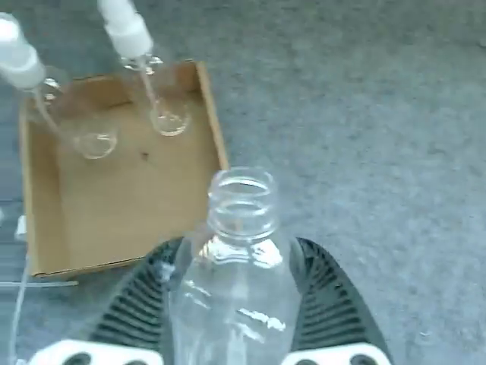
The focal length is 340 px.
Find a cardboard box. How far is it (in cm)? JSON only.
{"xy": [99, 213], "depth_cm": 29.6}
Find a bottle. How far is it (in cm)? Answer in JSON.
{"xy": [149, 77], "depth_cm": 24.2}
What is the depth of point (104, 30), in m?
0.35
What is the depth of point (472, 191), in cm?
30.7
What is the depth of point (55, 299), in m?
0.28
